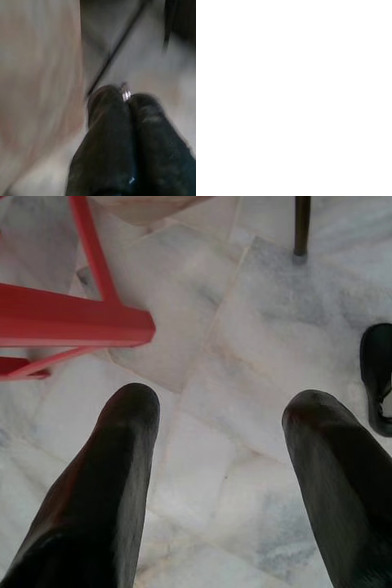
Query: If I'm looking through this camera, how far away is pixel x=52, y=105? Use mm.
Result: Maybe 355 mm.
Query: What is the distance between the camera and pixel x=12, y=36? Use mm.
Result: 216 mm from the camera.
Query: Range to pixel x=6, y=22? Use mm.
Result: Depth: 201 mm.
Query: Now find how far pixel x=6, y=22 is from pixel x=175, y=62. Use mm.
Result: 788 mm or so.
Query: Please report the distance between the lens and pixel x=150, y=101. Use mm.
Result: It's roughly 78 mm from the lens.
